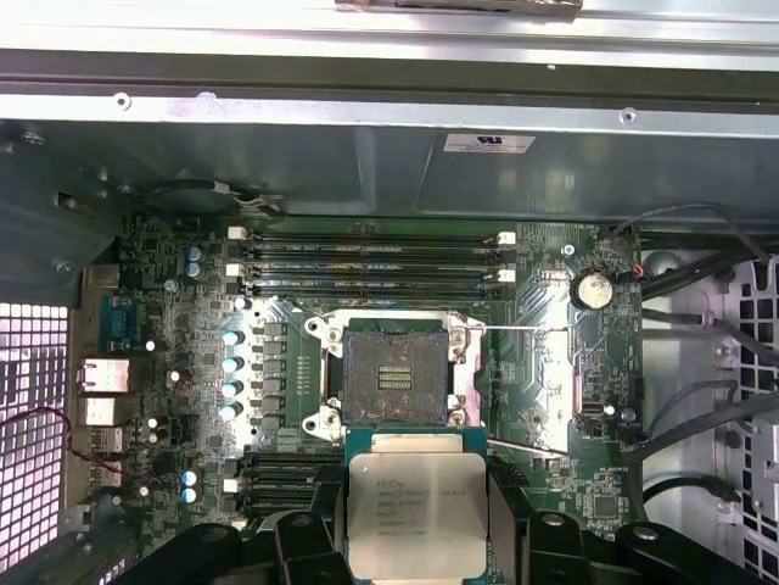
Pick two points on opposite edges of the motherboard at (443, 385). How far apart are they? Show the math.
Physical size: about 30.2 cm
Edges: (83, 385), (642, 385)
Size in pixels = 642 - 83 = 559 px
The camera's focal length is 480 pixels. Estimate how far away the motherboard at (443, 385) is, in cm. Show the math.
Depth = focal length * physical size / size in pixels = 480 * 30.2 / 559 = 25.9 cm
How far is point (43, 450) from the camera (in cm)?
22.0
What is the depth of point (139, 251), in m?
0.278
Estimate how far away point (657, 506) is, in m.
0.288
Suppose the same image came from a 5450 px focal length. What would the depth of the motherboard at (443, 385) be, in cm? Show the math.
Depth = focal length * physical size / size in pixels = 5450 * 30.2 / 559 = 294.4 cm
